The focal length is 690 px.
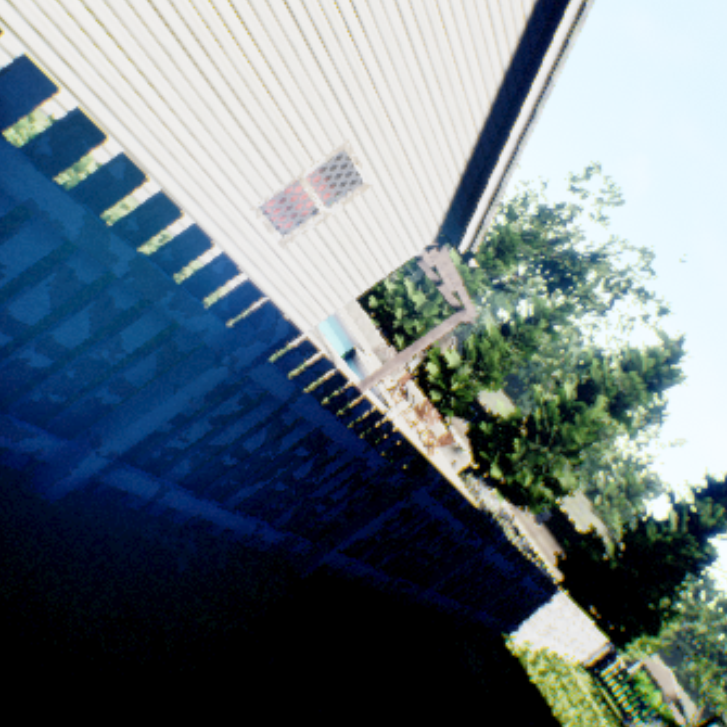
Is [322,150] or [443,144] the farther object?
[443,144]

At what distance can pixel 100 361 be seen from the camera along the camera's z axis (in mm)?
2650

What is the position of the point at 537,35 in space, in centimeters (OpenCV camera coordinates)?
(240, -452, 906)

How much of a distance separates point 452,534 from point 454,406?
3386cm

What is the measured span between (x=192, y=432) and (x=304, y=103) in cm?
584

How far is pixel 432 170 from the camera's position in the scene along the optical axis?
10141mm

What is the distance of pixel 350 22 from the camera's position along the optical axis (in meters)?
7.47

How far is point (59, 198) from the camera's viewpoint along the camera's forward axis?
6.43ft

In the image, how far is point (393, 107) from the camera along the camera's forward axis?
8792 millimetres

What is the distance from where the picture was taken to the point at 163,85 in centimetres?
697

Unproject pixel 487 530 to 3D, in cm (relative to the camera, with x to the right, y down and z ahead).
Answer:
(125, 164, 742)

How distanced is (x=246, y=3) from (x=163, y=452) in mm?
5320

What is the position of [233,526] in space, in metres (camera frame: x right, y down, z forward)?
(-0.76, 0.92, 4.23)

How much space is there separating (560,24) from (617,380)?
31334mm

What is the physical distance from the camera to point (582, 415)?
36226mm

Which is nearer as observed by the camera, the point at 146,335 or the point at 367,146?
the point at 146,335

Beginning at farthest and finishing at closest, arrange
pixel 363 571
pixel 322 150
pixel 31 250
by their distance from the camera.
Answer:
pixel 322 150 → pixel 363 571 → pixel 31 250

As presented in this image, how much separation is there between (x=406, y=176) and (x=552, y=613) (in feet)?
30.4

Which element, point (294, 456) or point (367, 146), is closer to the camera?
point (294, 456)

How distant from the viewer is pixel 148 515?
3783 millimetres

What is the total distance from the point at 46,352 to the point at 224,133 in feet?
19.6

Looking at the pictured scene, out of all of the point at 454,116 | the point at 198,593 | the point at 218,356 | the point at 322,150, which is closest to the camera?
the point at 218,356

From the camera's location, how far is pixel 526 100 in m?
9.36
